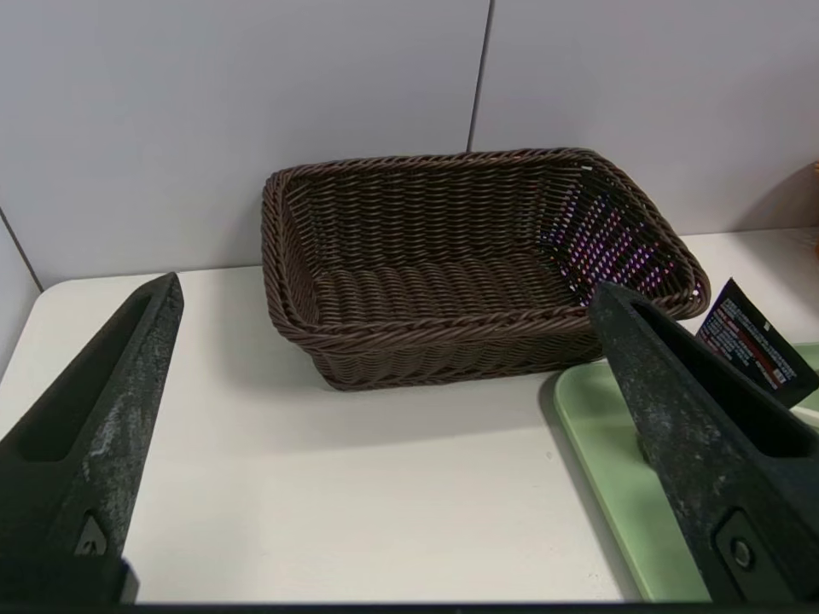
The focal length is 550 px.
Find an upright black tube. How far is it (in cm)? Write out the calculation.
Pixel: (757, 340)
Endpoints: (713, 306), (799, 402)
Apparent span = √((799 - 713)² + (402 - 306)²) = 129 px
True span ≈ 7.0 cm
Distance = focal length · true span / apparent span = 550 · 7.0 / 129 = 29.8 cm
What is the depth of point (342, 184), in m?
0.467
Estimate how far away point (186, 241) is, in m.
0.510
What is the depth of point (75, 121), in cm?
42.1
